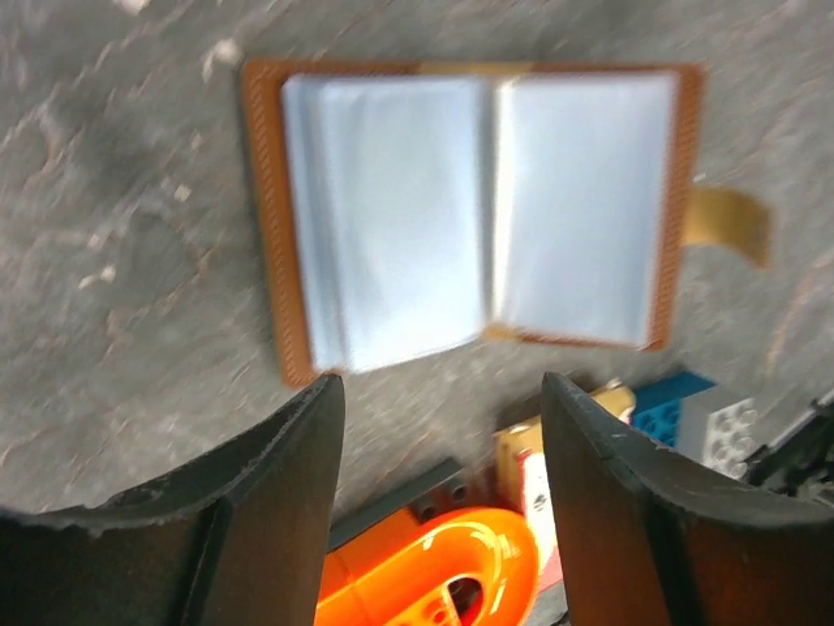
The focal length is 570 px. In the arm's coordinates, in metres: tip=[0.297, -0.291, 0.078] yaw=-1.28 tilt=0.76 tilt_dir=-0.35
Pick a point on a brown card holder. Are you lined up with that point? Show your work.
Brown card holder: pixel (265, 74)
Spot straight below the gripper: (367, 331)
Error right in the picture ≈ -0.024 m
Error up in the picture ≈ 0.081 m
Picture right, in the arm's axes = (cos(yaw), sin(yaw)) = (cos(-1.28), sin(-1.28)) = (0.287, -0.958)
Picture up, in the arm's axes = (-sin(yaw), cos(yaw)) = (0.958, 0.287)
Move = error right × picture right + error up × picture up = -0.024 × (0.287, -0.958) + 0.081 × (0.958, 0.287) = (0.071, 0.046) m
New position = tip + move = (0.297, -0.291) + (0.071, 0.046) = (0.368, -0.245) m
Length of the move = √(0.071² + 0.046²) = 0.085 m
Lined up (within 0.02 m)? 0.085 ≥ 0.02, so no
